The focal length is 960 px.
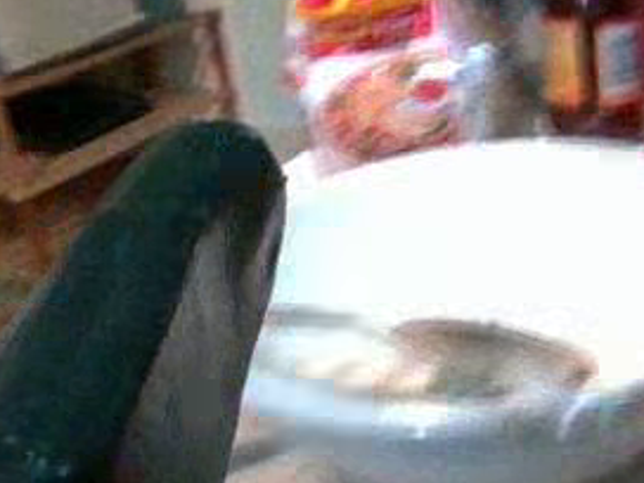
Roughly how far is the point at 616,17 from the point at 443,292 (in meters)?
0.21

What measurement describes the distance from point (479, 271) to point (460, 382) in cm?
4.7

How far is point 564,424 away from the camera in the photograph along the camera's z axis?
0.686 feet

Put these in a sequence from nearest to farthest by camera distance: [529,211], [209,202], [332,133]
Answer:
[209,202]
[529,211]
[332,133]

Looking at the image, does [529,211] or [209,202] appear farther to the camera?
[529,211]

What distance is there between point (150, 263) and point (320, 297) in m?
0.25

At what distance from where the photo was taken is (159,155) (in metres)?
0.09

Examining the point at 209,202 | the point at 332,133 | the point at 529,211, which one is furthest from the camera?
the point at 332,133

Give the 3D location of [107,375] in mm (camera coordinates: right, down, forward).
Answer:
(-13, 8, 65)

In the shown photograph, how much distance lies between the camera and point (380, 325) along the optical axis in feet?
1.08

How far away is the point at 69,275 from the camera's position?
0.07 m

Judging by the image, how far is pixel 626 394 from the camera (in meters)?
0.20

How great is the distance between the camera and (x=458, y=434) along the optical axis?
208 millimetres

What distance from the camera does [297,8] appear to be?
0.48 meters

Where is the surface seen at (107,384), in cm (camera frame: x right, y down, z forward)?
(-1.3, 0.9, 6.4)

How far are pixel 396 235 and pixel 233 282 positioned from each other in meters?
0.26

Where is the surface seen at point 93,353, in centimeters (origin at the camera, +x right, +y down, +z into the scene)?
(-1.5, 0.7, 6.6)

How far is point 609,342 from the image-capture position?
0.30 m

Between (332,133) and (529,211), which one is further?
(332,133)

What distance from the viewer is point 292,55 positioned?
489mm

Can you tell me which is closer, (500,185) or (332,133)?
(500,185)

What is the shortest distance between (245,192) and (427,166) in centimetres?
25.8
